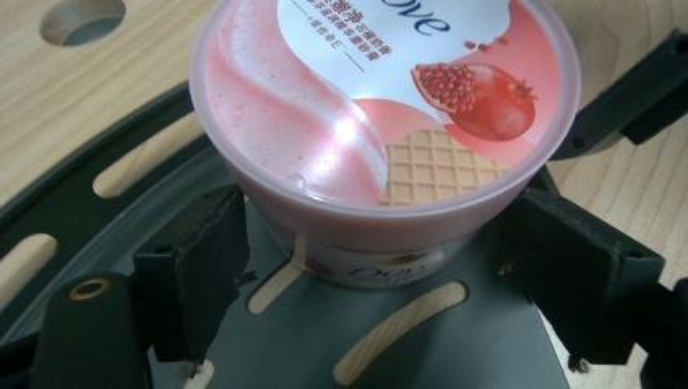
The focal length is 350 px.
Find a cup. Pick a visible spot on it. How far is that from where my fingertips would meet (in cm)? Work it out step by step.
Where the fingertips would meet: at (374, 218), depth ≈ 11.4 cm
Cup: at (385, 107), depth ≈ 7.6 cm
Forward = object depth − fingertip depth = 7.6 − 11.4 = -3.8 cm
Right of the fingertips ≈ -0.1 cm
Down from the fingertips ≈ -2.6 cm
Straight-line distance = √(forward² + right² + down²) = √((-3.8)² + (-0.1)² + (-2.6)²) = 4.6 cm
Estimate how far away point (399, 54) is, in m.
0.089
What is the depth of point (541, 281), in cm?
7.4
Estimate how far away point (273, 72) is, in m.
0.086
